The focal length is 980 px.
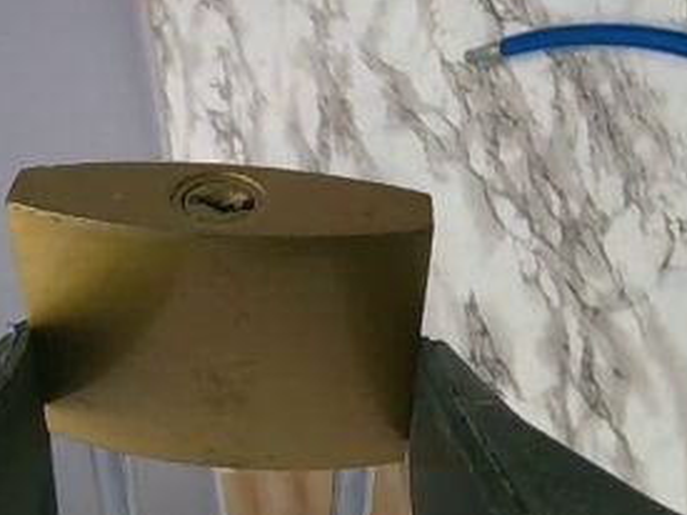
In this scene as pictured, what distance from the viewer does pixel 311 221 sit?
12.5 centimetres

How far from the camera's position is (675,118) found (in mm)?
504

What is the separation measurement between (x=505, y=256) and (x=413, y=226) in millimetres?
473

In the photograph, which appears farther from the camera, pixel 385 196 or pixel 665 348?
pixel 665 348

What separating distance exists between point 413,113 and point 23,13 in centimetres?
43.4

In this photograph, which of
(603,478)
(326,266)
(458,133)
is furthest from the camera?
(458,133)

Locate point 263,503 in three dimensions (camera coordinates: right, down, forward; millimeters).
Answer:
(-64, 193, 769)

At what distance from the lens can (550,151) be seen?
1.853 feet

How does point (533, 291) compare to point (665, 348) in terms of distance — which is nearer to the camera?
point (665, 348)

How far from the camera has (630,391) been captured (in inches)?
20.58

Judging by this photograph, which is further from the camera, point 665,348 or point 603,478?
point 665,348

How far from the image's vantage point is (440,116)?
2.080 feet

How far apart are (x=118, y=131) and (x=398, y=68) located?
0.349m

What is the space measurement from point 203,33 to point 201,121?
7.9 cm

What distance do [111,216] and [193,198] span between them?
11 millimetres

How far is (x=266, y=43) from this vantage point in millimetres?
791

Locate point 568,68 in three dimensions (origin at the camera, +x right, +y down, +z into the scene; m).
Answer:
(0.125, -0.106, 0.555)

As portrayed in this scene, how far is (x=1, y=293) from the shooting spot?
785 mm

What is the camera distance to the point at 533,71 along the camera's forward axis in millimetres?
575

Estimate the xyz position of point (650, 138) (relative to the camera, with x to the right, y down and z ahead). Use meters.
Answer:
(0.158, -0.061, 0.515)

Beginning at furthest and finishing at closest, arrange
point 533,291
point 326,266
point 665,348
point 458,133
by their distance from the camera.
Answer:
point 458,133 > point 533,291 > point 665,348 > point 326,266

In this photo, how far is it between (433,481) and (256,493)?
68.0cm

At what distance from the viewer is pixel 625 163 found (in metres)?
0.526
